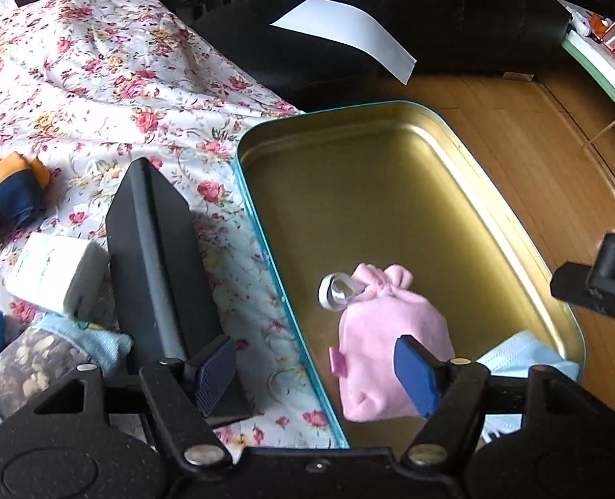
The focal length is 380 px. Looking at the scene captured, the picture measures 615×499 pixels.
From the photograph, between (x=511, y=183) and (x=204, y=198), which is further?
(x=511, y=183)

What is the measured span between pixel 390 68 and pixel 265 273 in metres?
0.474

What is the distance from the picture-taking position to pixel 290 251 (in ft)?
0.881

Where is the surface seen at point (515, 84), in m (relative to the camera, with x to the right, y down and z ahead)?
(0.686, -0.552, 1.040)

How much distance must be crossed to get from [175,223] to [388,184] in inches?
7.08

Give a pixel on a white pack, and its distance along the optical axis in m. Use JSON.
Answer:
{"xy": [59, 273], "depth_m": 0.191}

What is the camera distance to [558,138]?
933 mm

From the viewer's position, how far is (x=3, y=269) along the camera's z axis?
0.743 ft

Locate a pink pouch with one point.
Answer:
(385, 339)

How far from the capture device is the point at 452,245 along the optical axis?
0.289 meters

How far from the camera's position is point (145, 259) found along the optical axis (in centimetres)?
18.1

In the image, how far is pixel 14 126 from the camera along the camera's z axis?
0.299m

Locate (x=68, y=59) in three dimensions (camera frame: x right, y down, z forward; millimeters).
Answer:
(-288, -228, 347)

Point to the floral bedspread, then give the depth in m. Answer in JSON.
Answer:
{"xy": [76, 75], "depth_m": 0.341}

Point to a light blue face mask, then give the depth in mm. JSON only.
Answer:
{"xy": [523, 355], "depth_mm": 208}

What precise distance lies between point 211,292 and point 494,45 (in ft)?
3.539

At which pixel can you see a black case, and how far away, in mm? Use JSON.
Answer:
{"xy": [157, 258], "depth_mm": 180}

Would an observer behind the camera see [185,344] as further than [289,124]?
No

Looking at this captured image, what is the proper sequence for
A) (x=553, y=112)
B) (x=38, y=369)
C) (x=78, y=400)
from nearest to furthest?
1. (x=78, y=400)
2. (x=38, y=369)
3. (x=553, y=112)

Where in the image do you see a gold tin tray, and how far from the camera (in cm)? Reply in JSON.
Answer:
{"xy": [416, 161], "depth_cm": 32.9}

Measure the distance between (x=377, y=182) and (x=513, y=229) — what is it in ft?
0.392

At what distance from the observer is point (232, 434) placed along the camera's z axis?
0.633 ft

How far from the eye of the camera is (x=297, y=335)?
0.221 m
